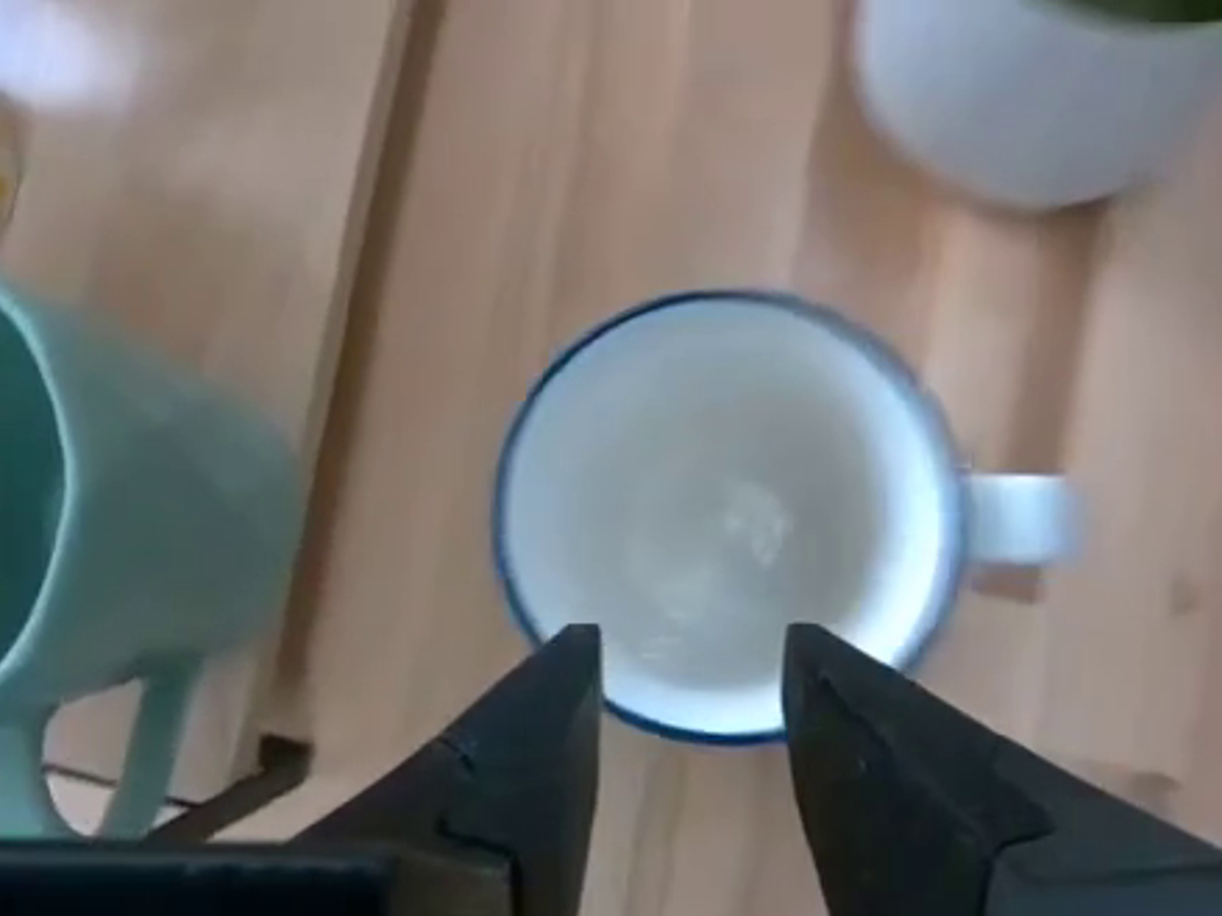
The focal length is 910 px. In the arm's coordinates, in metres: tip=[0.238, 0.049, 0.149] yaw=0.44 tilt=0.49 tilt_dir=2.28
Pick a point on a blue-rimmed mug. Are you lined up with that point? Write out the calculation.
Blue-rimmed mug: pixel (741, 496)
Where the gripper would land: (722, 650)
Gap right in the picture ≈ 0.004 m
Gap up in the picture ≈ 0.029 m
Picture right, in the arm's axes = (cos(yaw), sin(yaw)) = (cos(0.44), sin(0.44)) = (0.905, 0.426)
Picture up, in the arm's axes = (-sin(yaw), cos(yaw)) = (-0.426, 0.905)
Move = gap right × picture right + gap up × picture up = 0.004 × (0.905, 0.426) + 0.029 × (-0.426, 0.905) = (-0.009, 0.028) m
Target = tip + move = (0.238, 0.049) + (-0.009, 0.028) = (0.229, 0.077) m
Distance to move = √((-0.009)² + 0.028²) = 0.029 m
Lined up (within 0.02 m)? 0.029 ≥ 0.02, so no
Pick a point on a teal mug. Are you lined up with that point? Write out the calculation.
Teal mug: pixel (12, 505)
Where the gripper would land: (722, 650)
Gap right in the picture ≈ -0.175 m
Gap up in the picture ≈ 0.034 m
Picture right, in the arm's axes = (cos(yaw), sin(yaw)) = (cos(0.44), sin(0.44)) = (0.905, 0.426)
Picture up, in the arm's axes = (-sin(yaw), cos(yaw)) = (-0.426, 0.905)
Move = gap right × picture right + gap up × picture up = -0.175 × (0.905, 0.426) + 0.034 × (-0.426, 0.905) = (-0.173, -0.044) m
Target = tip + move = (0.238, 0.049) + (-0.173, -0.044) = (0.065, 0.005) m
Distance to move = √((-0.173)² + (-0.044)²) = 0.179 m
Lined up (within 0.02 m)? 0.179 ≥ 0.02, so no
